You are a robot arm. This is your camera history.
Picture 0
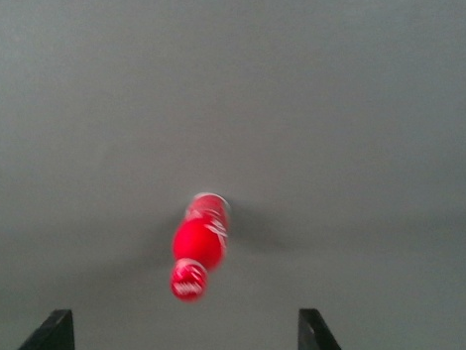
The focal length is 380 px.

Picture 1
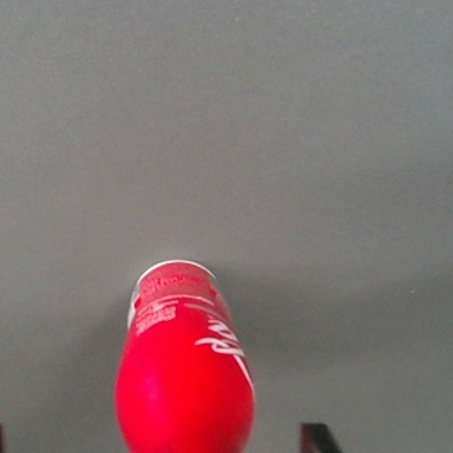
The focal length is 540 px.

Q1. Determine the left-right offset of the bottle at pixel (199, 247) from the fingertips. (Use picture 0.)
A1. Right by 0.4 cm

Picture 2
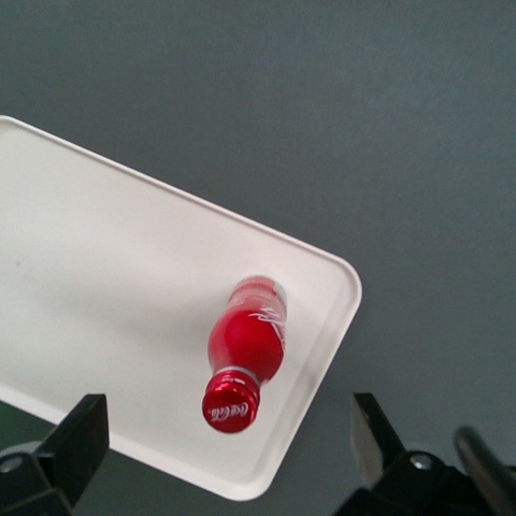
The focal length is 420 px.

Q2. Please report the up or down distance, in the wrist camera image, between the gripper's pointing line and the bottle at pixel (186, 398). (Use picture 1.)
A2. Up by 0.5 cm

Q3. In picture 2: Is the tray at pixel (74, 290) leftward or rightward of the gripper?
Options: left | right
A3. left

